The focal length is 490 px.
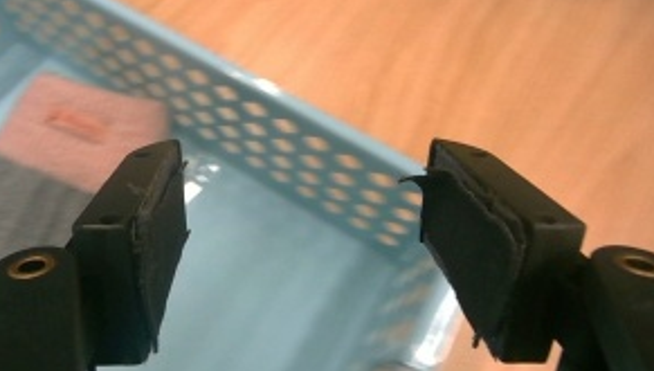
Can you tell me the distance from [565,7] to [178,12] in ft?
0.835

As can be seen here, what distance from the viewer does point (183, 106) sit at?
242mm

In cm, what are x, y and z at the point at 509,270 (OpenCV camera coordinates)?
(2.8, 1.3, 8.0)

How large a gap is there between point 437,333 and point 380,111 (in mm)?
159

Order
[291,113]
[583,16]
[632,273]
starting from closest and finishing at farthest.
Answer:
[632,273] < [291,113] < [583,16]

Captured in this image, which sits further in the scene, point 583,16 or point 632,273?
point 583,16

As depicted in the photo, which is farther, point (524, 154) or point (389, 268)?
point (524, 154)

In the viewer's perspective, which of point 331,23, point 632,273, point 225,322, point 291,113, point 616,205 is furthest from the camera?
point 331,23

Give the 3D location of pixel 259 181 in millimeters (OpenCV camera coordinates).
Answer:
(-37, -2, 261)

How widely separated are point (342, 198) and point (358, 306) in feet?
0.189

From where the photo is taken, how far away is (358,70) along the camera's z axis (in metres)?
0.303

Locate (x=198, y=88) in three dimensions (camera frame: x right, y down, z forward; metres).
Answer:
(-0.059, -0.044, 0.219)

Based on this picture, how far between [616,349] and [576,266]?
1.8 centimetres

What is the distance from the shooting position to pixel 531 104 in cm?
30.5

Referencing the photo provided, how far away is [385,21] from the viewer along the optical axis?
0.322 meters

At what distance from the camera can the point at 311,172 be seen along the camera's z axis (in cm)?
22.3

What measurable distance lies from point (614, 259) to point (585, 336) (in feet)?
0.039

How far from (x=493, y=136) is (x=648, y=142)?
3.53 inches

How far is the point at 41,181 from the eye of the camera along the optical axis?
0.213m

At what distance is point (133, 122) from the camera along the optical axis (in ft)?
0.756

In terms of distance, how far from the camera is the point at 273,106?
7.79 inches

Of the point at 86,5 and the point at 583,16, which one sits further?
the point at 583,16

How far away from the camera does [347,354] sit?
0.766 feet
